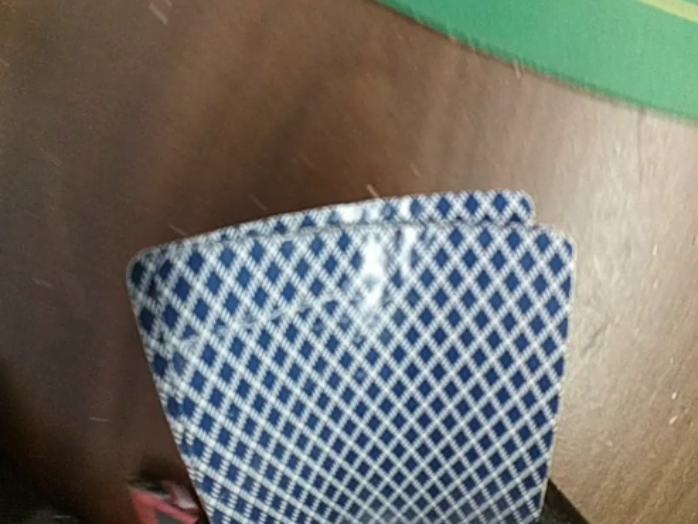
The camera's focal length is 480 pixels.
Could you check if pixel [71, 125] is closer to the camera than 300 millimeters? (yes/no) Yes
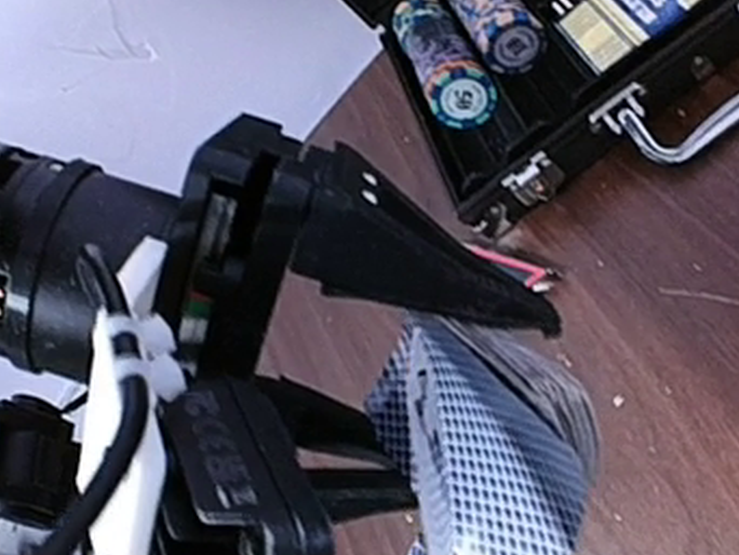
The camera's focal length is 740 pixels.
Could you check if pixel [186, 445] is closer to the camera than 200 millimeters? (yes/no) Yes
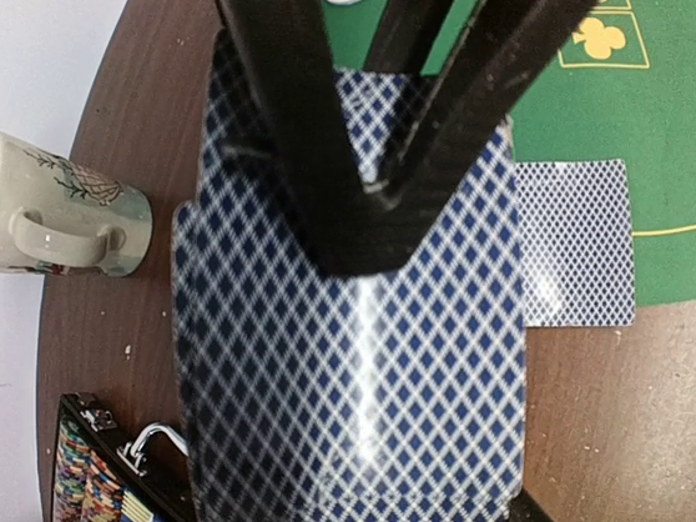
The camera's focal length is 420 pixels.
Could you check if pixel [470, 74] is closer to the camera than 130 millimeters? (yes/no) Yes
